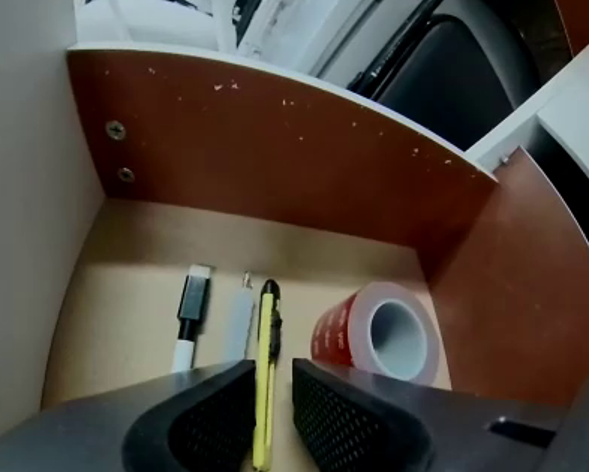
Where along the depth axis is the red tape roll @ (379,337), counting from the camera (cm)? 14.3
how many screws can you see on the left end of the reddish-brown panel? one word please two
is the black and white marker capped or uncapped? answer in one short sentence the marker is capped.
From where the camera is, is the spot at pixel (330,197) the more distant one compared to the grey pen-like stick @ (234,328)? Yes.
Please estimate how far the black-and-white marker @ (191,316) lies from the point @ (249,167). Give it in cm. 9.3
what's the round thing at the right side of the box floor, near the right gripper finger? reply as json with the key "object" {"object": "roll of tape"}
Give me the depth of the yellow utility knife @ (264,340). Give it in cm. 12.1
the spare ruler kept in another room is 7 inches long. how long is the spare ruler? 7 inches
